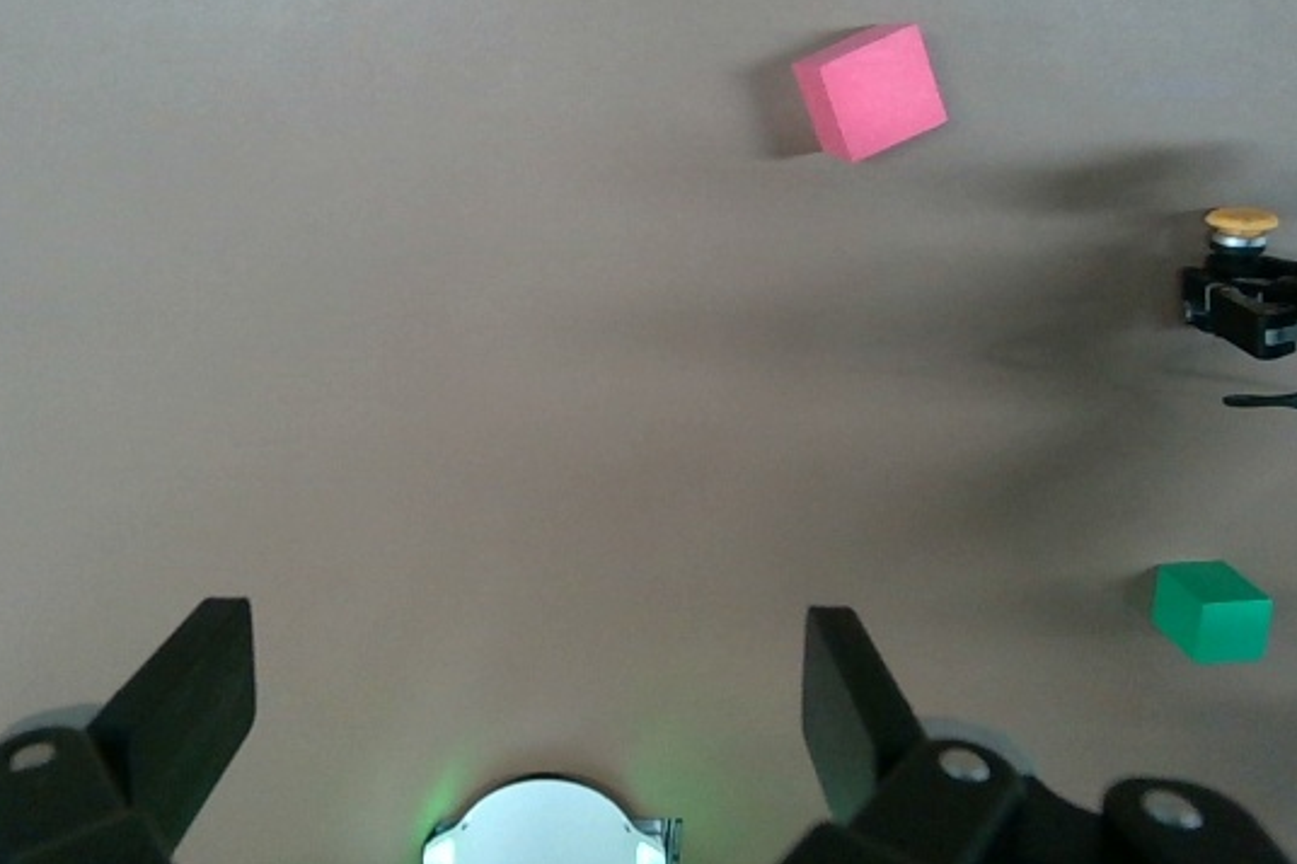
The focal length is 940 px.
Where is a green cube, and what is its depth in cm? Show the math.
Position in the image: (1213, 611)
Edges: (1212, 562), (1212, 661)
Apparent span = 661 - 562 = 99 px
Physical span ≈ 7.0 cm
Distance from the camera = focal length × physical span / apparent span = 940 × 7.0 / 99 = 66.5 cm
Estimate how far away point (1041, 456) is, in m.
0.661
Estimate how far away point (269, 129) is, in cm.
57.9
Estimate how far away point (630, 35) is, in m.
0.571
